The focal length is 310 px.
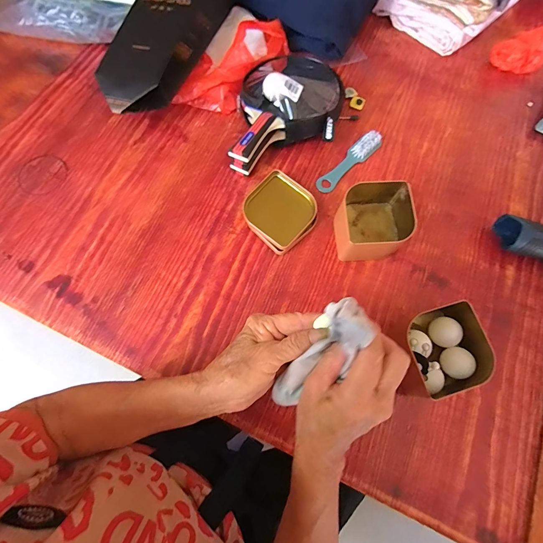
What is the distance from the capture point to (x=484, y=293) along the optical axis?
0.445 metres

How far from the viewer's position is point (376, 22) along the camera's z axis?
0.633 metres

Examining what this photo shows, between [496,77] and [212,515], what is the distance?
2.810 feet

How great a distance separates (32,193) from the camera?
480 mm

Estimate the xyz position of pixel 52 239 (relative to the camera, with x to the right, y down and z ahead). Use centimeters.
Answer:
(-32.5, -4.8, 45.4)

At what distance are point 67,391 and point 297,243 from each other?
330mm

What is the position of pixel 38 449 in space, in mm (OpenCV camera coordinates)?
(-193, 148, 254)

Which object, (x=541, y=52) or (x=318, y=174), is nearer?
(x=318, y=174)

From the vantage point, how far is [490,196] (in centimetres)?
50.0

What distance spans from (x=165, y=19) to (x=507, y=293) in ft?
2.215

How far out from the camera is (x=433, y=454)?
37.8 centimetres

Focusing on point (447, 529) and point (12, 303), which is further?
point (12, 303)

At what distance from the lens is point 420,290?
446 millimetres

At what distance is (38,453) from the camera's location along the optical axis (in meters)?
0.253

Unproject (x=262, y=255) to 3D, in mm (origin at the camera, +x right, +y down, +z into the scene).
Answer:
(-13, -25, 457)

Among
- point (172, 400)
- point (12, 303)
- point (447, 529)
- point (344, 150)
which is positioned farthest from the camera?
point (344, 150)

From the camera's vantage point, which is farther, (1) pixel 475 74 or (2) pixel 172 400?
(1) pixel 475 74

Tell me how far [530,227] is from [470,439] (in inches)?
12.00

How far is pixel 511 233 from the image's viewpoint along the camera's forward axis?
0.453 metres

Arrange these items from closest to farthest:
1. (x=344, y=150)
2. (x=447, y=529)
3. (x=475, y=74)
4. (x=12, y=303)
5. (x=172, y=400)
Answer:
(x=172, y=400)
(x=447, y=529)
(x=12, y=303)
(x=344, y=150)
(x=475, y=74)

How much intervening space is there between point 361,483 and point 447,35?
77.0cm

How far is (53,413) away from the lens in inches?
10.99

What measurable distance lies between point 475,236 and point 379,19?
0.505 metres
